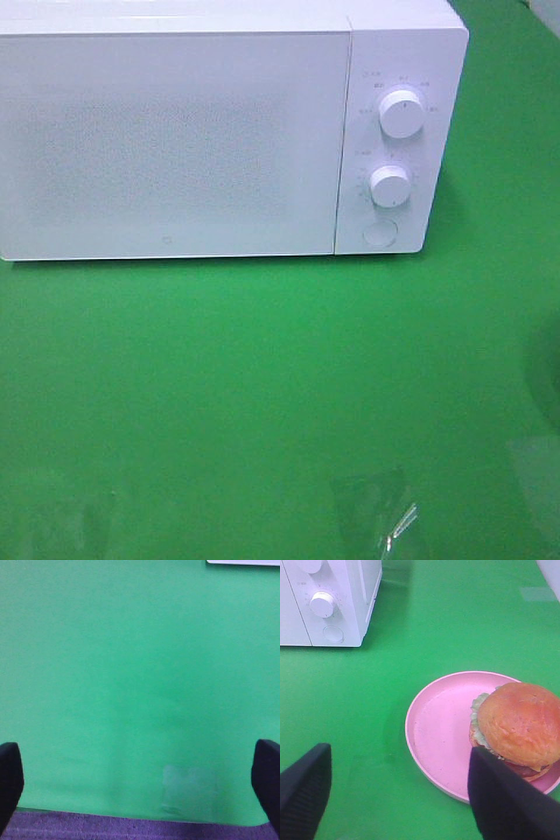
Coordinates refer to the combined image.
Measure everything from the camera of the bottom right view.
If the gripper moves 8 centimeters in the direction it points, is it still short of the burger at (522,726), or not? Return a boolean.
True
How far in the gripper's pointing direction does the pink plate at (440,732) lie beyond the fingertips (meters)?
0.259 meters.
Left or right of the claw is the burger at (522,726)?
Right.
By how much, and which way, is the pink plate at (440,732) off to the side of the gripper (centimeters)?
Right 5.8 centimeters.
